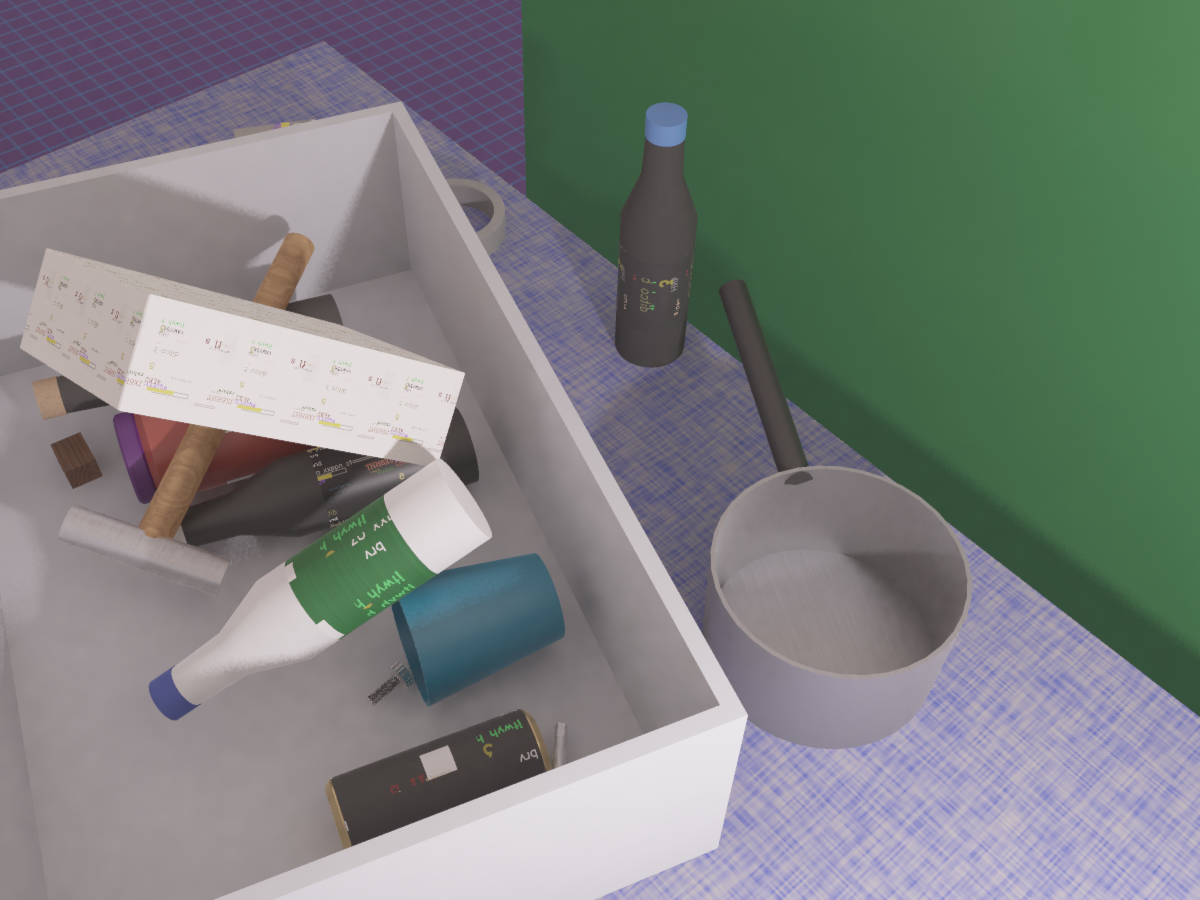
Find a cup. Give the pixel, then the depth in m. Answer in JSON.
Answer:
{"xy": [477, 622], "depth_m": 0.822}

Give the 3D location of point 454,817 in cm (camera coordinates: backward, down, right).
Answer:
(-63.8, 18.3, -7.2)

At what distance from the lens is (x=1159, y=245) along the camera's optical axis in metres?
1.050

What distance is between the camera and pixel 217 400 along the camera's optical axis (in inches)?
28.57

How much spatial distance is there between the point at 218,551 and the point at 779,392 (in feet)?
1.401

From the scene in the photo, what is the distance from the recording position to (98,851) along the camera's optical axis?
2.605 feet

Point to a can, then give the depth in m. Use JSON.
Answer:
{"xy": [436, 776], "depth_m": 0.776}

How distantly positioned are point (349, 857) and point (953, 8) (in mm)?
851

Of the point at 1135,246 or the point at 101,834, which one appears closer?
the point at 101,834

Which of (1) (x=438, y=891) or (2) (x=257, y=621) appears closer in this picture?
(1) (x=438, y=891)

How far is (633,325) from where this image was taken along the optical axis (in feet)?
3.449

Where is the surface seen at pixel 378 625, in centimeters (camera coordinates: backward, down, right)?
(-90.6, 12.4, -15.7)

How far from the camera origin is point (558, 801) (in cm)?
66.1

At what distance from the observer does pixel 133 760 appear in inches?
32.85

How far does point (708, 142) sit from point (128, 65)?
195.9 cm

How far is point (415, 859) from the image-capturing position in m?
0.641

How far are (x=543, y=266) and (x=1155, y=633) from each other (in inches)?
27.85

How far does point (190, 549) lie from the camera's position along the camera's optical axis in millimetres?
871

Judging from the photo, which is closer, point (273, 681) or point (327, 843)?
point (327, 843)
